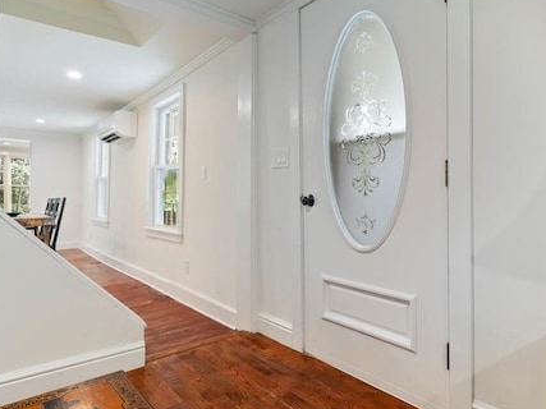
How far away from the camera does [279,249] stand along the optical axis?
254 centimetres

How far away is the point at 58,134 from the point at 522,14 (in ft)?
26.4

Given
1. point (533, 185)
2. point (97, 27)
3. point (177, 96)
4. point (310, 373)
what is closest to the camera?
point (533, 185)

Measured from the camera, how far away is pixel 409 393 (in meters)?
1.70

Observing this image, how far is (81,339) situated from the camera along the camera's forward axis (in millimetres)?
2130

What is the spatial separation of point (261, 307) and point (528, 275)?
6.04ft

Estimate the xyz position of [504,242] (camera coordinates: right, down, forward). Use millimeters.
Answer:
(894, 146, 1331)

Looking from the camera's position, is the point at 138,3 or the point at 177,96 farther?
the point at 177,96

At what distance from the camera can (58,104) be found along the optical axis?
5241 mm

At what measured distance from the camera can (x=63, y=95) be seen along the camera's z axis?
479 centimetres

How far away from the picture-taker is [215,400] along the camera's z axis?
187cm

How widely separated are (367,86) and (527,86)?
2.60ft

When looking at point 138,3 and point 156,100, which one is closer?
point 138,3

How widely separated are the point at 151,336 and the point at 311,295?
1287 mm

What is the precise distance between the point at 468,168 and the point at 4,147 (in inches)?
330

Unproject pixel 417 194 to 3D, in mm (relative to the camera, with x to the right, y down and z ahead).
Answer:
(675, -44, 1641)

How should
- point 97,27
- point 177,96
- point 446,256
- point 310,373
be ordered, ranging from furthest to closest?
point 177,96, point 97,27, point 310,373, point 446,256

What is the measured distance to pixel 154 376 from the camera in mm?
2161

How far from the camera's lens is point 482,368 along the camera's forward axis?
1.41 metres

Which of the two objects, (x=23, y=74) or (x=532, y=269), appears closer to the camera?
(x=532, y=269)

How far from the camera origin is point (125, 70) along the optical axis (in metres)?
3.79

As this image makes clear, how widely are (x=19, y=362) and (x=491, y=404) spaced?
2.17 meters

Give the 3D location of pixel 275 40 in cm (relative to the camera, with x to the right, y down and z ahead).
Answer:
(3, -114, 252)
